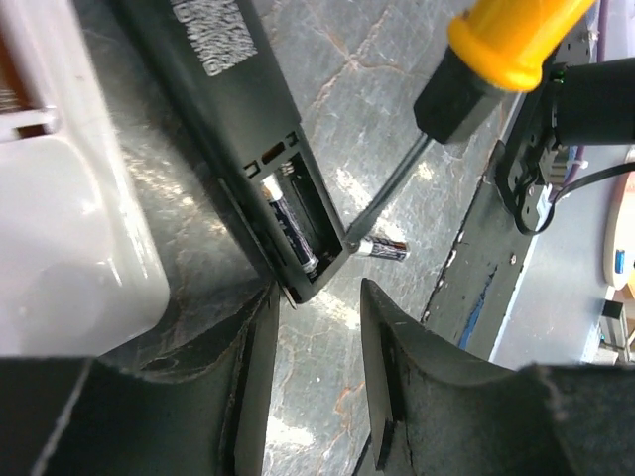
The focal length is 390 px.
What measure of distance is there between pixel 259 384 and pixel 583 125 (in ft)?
0.996

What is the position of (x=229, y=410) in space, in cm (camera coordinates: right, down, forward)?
(-1.7, 3.2, 7.2)

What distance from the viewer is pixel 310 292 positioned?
0.147m

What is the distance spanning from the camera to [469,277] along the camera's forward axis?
0.897 feet

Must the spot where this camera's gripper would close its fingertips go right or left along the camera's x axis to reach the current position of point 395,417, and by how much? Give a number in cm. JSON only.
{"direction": "right", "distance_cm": 1.7}

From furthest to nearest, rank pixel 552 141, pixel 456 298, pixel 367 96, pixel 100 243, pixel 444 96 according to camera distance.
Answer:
pixel 552 141, pixel 456 298, pixel 367 96, pixel 100 243, pixel 444 96

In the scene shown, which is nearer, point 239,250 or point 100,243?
point 100,243

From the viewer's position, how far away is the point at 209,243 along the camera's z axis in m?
0.133

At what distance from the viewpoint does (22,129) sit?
7.8cm

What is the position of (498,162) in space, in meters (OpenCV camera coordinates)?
(0.127, -0.056, 0.280)

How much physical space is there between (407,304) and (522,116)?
17.8 centimetres

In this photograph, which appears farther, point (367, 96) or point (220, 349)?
point (367, 96)

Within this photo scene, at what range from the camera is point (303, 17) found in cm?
14.6

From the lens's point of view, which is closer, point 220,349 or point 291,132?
point 220,349

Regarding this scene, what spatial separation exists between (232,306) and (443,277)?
6.02 inches

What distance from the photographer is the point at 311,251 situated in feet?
0.474

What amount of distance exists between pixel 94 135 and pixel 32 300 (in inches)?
1.54

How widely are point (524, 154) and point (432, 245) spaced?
0.397 ft

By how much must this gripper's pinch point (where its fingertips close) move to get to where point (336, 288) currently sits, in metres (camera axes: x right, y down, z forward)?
(0.008, 0.003, 0.032)

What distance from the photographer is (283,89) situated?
12.2cm

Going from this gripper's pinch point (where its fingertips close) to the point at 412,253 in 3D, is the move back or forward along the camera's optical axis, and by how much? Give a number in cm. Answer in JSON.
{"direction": "forward", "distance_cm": 7.1}

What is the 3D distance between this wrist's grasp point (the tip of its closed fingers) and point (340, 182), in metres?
0.051

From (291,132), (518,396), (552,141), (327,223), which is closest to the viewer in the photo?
(518,396)

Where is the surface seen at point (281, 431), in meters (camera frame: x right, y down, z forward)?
(-0.019, 0.084, 0.169)

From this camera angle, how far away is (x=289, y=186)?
0.445 feet

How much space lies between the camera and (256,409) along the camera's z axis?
10.0 centimetres

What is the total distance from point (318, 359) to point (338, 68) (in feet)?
0.420
